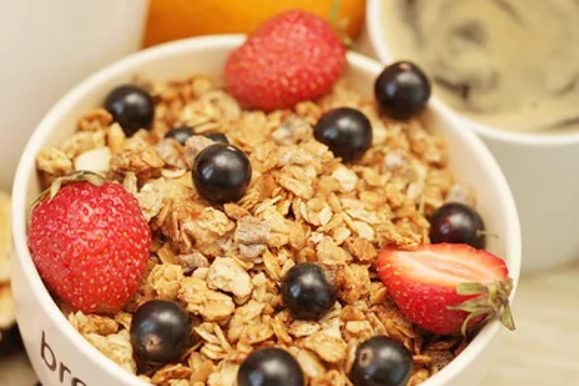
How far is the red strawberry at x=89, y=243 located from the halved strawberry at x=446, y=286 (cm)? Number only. 9
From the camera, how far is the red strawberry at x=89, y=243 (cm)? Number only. 45
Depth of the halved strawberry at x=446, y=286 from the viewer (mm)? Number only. 451
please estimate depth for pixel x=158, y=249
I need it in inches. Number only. 19
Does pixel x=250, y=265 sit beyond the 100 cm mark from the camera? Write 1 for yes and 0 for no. 0
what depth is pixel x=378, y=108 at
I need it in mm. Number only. 512
